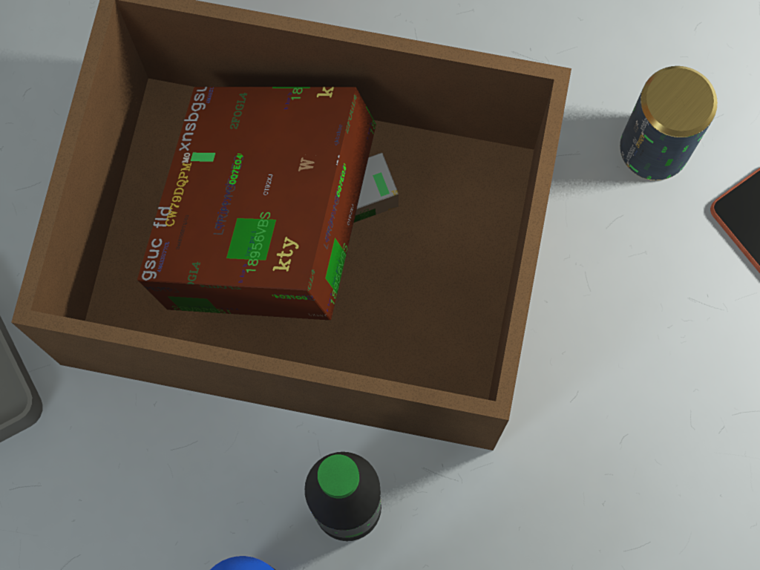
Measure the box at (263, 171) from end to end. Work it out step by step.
Real size: about 20.5 cm
Endpoints: (231, 313), (283, 87)
Apparent size = sqrt((283 - 231)^2 + (313 - 87)^2) = 232 px
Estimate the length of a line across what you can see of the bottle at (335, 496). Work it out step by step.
Real size: about 5.9 cm
Endpoints: (305, 496), (380, 496)
Apparent size = 380 - 305 = 75 px
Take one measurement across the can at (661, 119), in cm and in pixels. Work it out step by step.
Real size: about 6.3 cm
Endpoints: (634, 106), (700, 139)
Apparent size = sqrt((700 - 634)^2 + (139 - 106)^2) = 74 px
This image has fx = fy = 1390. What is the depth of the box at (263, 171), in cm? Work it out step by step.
Depth = focal length * real size / apparent size = 1390 * 20.5 / 232 = 122.8 cm
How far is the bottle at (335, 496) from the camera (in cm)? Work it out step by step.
Depth = focal length * real size / apparent size = 1390 * 5.9 / 75 = 109.3 cm
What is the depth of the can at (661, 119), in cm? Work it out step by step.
Depth = focal length * real size / apparent size = 1390 * 6.3 / 74 = 118.3 cm
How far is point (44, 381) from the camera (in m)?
1.262
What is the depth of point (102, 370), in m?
1.248
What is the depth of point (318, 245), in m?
1.142
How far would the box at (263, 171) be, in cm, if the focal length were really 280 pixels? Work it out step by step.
Depth = focal length * real size / apparent size = 280 * 20.5 / 232 = 24.7 cm
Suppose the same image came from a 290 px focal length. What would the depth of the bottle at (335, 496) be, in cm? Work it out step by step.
Depth = focal length * real size / apparent size = 290 * 5.9 / 75 = 22.8 cm
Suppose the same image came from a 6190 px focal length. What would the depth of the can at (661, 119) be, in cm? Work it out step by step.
Depth = focal length * real size / apparent size = 6190 * 6.3 / 74 = 527.0 cm
